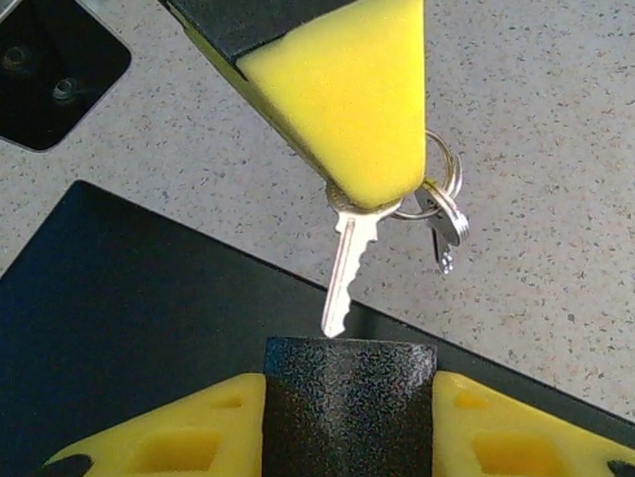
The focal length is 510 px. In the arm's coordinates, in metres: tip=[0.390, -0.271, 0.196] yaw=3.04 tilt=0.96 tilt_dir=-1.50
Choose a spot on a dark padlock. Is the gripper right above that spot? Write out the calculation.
Dark padlock: pixel (350, 385)
Where the gripper would land: (346, 407)
Gap right in the image: about 0.003 m
Gap up in the image: about 0.002 m
Image right, in the arm's axes = (cos(yaw), sin(yaw)) = (cos(3.04), sin(3.04)) = (-0.995, 0.101)
Image up, in the arm's axes = (-sin(yaw), cos(yaw)) = (-0.101, -0.995)
Move = gap right * image right + gap up * image up = 0.003 * (-0.995, 0.101) + 0.002 * (-0.101, -0.995) = (-0.003, -0.002) m
Target = tip + move = (0.390, -0.271) + (-0.003, -0.002) = (0.387, -0.273) m
Distance to move = sqrt((-0.003)^2 + (-0.002)^2) = 0.004 m
Lined up (within 0.02 m)? 0.004 < 0.02, so yes
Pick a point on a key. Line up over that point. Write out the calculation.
Key: pixel (344, 265)
Where the gripper would land: (346, 407)
Gap right in the image: about 0.001 m
Gap up in the image: about 0.025 m
Image right, in the arm's axes = (cos(yaw), sin(yaw)) = (cos(3.04), sin(3.04)) = (-0.995, 0.101)
Image up, in the arm's axes = (-sin(yaw), cos(yaw)) = (-0.101, -0.995)
Move = gap right * image right + gap up * image up = 0.001 * (-0.995, 0.101) + 0.025 * (-0.101, -0.995) = (-0.004, -0.025) m
Target = tip + move = (0.390, -0.271) + (-0.004, -0.025) = (0.386, -0.296) m
Distance to move = sqrt((-0.004)^2 + (-0.025)^2) = 0.025 m
Lined up before the move (within 0.02 m)? 0.025 >= 0.02, so no
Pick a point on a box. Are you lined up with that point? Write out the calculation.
Box: pixel (106, 327)
Where the gripper would land: (346, 407)
Gap right in the image: about -0.062 m
Gap up in the image: about 0.020 m
Image right, in the arm's axes = (cos(yaw), sin(yaw)) = (cos(3.04), sin(3.04)) = (-0.995, 0.101)
Image up, in the arm's axes = (-sin(yaw), cos(yaw)) = (-0.101, -0.995)
Move = gap right * image right + gap up * image up = -0.062 * (-0.995, 0.101) + 0.020 * (-0.101, -0.995) = (0.060, -0.026) m
Target = tip + move = (0.390, -0.271) + (0.060, -0.026) = (0.450, -0.297) m
Distance to move = sqrt(0.060^2 + (-0.026)^2) = 0.065 m
Lined up (within 0.02 m)? 0.065 >= 0.02, so no
